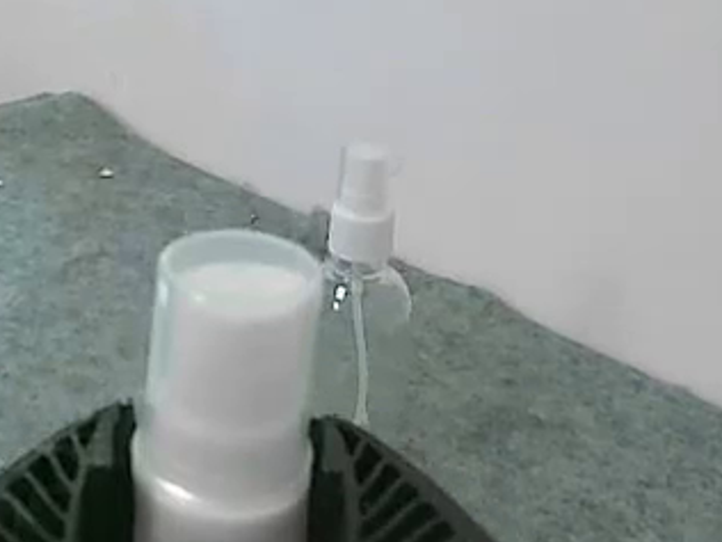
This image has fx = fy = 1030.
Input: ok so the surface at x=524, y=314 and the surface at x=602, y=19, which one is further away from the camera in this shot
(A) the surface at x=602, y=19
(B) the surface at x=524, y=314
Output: (B)
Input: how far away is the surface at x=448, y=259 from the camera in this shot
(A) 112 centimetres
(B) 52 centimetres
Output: (B)
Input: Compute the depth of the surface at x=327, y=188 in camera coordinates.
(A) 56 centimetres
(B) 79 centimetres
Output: (A)
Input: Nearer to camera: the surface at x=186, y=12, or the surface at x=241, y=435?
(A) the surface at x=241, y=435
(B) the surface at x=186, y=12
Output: (A)
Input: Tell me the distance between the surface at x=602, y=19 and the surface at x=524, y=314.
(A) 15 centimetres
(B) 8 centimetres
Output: (A)
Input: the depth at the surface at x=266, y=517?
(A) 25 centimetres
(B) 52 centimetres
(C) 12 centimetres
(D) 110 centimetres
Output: (C)
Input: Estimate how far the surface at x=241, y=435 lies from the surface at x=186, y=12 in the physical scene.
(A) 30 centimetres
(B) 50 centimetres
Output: (B)
